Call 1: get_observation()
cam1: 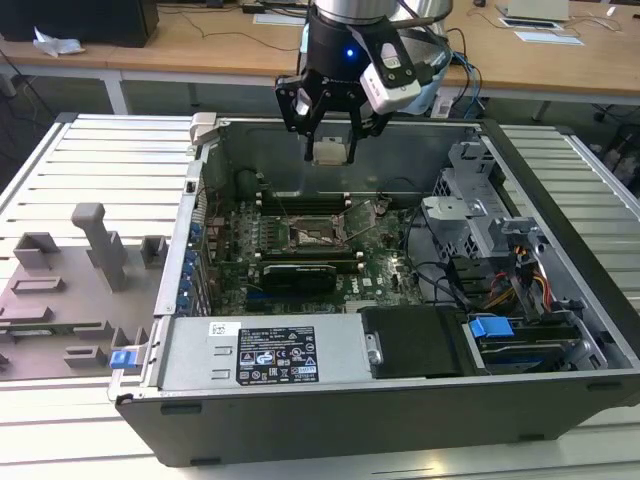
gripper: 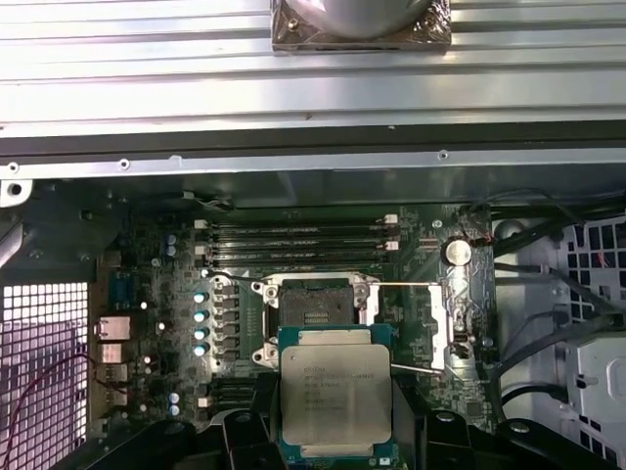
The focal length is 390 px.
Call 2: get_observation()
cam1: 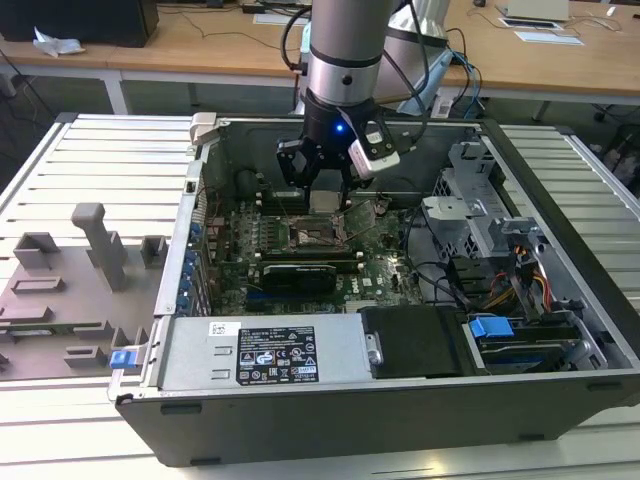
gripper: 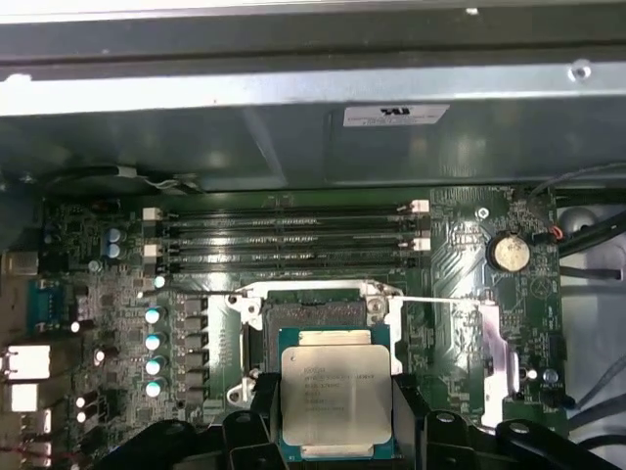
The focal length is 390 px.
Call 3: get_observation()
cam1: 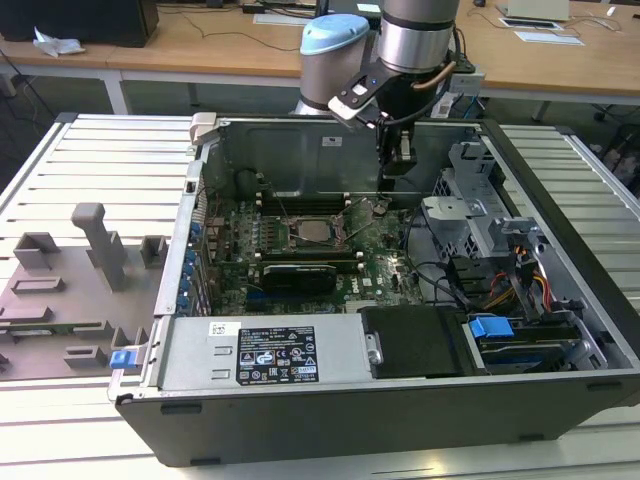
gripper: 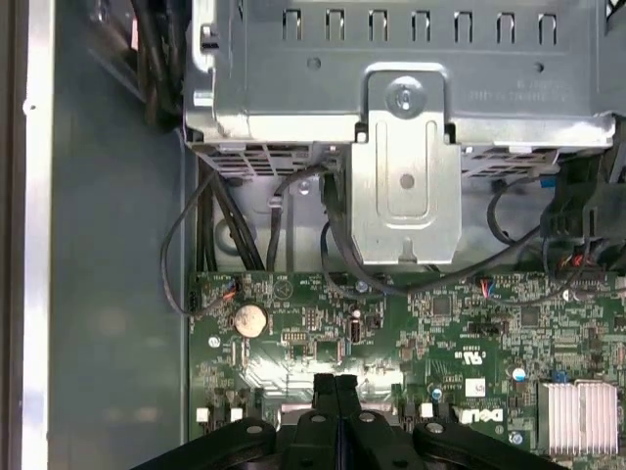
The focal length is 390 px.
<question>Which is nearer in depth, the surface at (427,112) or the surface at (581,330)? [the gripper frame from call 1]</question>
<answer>The surface at (581,330).</answer>
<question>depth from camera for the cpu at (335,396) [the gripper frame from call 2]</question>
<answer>149 mm.</answer>
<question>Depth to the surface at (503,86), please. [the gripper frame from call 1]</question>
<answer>336 mm.</answer>
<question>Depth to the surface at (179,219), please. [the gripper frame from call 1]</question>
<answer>317 mm.</answer>
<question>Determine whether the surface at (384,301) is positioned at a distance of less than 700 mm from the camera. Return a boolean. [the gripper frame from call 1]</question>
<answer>True</answer>
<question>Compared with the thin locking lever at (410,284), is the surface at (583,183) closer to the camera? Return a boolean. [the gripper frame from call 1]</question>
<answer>True</answer>
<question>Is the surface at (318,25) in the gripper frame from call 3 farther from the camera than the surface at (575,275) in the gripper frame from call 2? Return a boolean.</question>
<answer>False</answer>
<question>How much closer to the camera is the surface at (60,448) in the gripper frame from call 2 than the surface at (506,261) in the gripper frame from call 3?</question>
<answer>48 mm.</answer>
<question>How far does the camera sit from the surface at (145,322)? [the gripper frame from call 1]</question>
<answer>307 mm.</answer>
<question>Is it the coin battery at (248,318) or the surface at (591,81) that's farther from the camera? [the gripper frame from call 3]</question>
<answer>The coin battery at (248,318).</answer>
